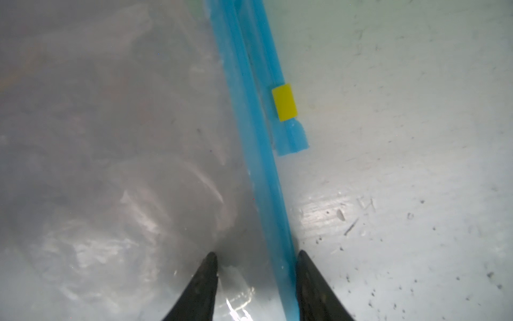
Question: Quick one: lateral offset from the jaws to the smooth blue plastic zipper strip near (250, 88), in inches? Format: JSON Count right as positive.
Answer: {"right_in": -0.1}

Question: Report the depth value at the smooth blue plastic zipper strip near (250, 88). In inches, please. Format: JSON
Answer: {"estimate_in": 3.3}

